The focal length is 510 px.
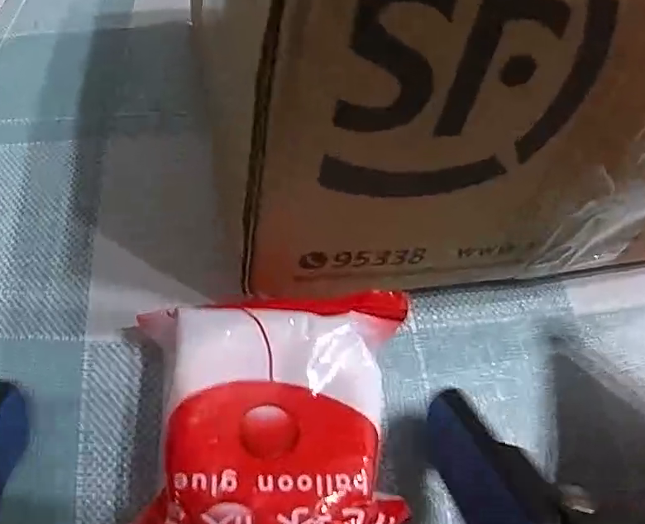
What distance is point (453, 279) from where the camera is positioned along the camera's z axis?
143mm

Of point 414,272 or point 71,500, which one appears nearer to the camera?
point 71,500

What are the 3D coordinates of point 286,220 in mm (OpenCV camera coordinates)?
(-7, -9, 106)

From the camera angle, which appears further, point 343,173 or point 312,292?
point 312,292

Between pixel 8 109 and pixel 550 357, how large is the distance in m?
0.210

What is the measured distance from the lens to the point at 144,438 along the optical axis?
0.111 metres

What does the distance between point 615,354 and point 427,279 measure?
0.256 ft

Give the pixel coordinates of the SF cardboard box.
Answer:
(489, 100)

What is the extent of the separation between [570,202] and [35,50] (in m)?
0.212

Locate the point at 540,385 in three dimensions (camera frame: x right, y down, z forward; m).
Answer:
(0.067, 0.036, 0.140)

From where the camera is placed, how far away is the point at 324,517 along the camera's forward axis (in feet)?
0.304

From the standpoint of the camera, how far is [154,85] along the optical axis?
179 mm

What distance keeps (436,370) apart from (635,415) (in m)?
0.077

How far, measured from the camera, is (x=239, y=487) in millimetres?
91

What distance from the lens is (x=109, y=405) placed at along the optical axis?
4.48 inches

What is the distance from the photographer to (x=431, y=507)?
0.116 m

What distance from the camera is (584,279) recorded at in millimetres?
167

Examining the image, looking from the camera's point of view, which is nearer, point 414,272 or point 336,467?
point 336,467
